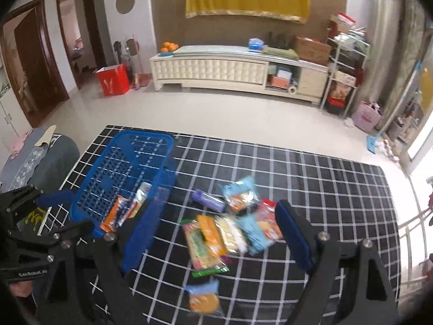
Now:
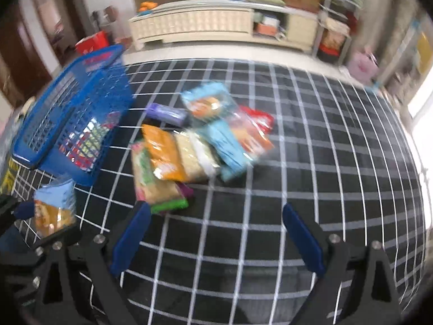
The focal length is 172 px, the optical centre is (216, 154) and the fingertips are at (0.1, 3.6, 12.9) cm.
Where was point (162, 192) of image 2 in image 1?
[212, 262]
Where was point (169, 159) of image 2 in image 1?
[216, 242]
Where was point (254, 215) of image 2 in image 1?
[267, 274]
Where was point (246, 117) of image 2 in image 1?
[266, 211]
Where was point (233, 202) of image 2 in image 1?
[255, 267]
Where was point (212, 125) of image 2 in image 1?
[244, 217]
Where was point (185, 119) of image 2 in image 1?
[224, 208]
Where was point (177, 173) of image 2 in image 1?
[222, 251]
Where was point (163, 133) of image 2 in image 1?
[208, 219]
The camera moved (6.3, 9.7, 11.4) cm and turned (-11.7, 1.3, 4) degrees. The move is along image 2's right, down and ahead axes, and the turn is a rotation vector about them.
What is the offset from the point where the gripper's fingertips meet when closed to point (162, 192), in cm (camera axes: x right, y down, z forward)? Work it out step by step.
Same point in image 1: (212, 262)
Lens distortion: too large to triangulate
Depth ≈ 20.1 cm
Right of the camera ≈ -6.6 cm
Down from the camera ≈ 4.7 cm
From the fingertips = (right, down, depth) - fingertips = (-6.6, 4.7, 20.1) - (0.1, 3.6, 12.9) = (-6.7, 1.1, 7.2) cm
Between the fingers? no
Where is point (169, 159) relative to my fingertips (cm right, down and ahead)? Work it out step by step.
Same point in image 1: (216, 242)
Lens distortion: small
With the camera's turn undone = (216, 242) rotated by (11.7, -1.3, -4) degrees = (217, 201)
Disparity in x = 217 - 169 = 48 px
Pixels from centre = 217 - 216 = 1 px
Depth = (focal length × move right - pixels from centre × move ahead) / disparity = (172 × 6.3 - 1 × 11.4) / 48 = (1083.6 - 11.4) / 48 = 1072.2 / 48 = 22.3 cm
Right of the camera ≈ -6.3 cm
Down from the camera ≈ 0.7 cm
From the fingertips = (right, down, depth) - fingertips = (-6.3, 0.7, 22.3) - (0.1, 3.6, 12.9) = (-6.4, -2.9, 9.4) cm
Between the fingers? no
